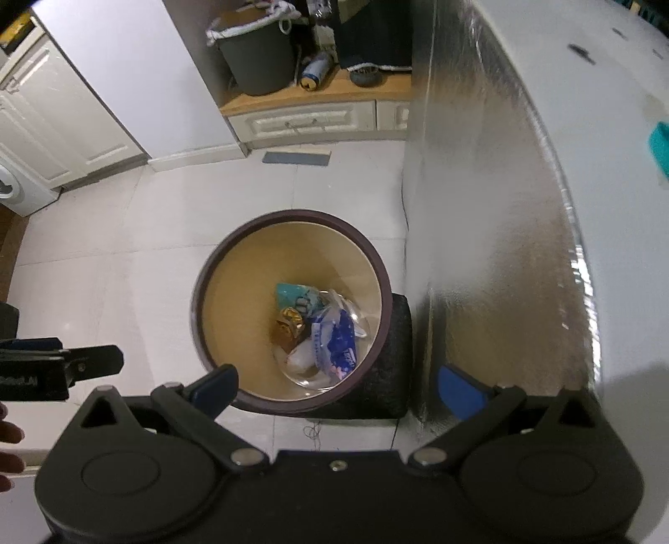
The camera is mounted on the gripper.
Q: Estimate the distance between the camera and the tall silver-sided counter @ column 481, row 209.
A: 22.1 cm
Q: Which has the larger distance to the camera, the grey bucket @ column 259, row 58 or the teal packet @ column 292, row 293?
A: the grey bucket
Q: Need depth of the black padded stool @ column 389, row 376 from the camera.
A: 55.7 cm
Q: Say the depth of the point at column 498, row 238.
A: 18.6 cm
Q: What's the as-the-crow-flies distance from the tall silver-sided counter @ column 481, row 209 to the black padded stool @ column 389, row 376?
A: 40.3 cm
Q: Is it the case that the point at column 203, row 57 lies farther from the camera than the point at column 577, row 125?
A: yes
